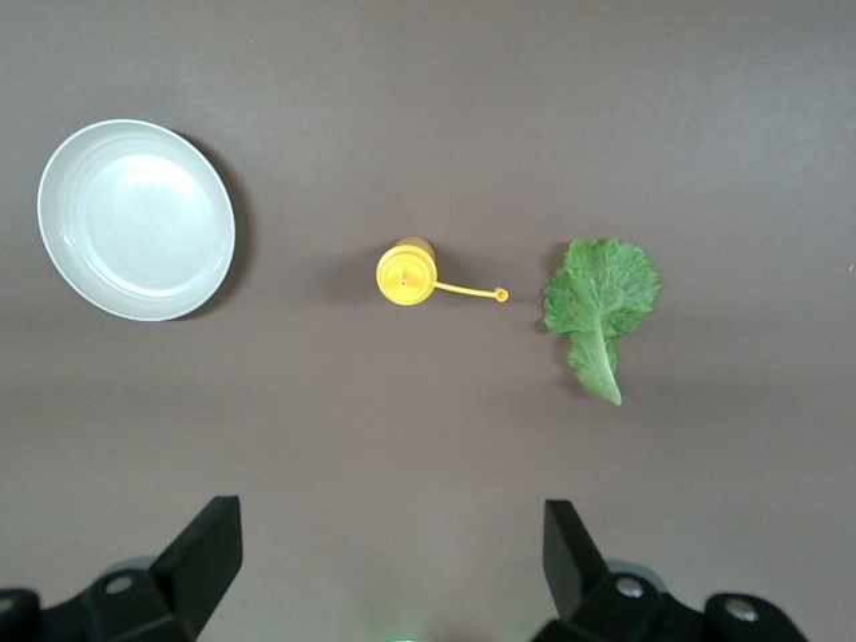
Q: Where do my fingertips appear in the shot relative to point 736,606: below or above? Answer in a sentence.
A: In the shot, the fingertips are above point 736,606.
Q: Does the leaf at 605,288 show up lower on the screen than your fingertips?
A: No.
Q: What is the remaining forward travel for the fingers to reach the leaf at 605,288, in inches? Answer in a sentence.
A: The along-axis distance from the fingertips to the leaf at 605,288 works out to 14.6 in.
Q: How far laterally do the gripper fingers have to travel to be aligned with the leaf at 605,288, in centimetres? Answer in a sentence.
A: The lateral move that lines the hand up with the leaf at 605,288 is 19.1 cm to the right.
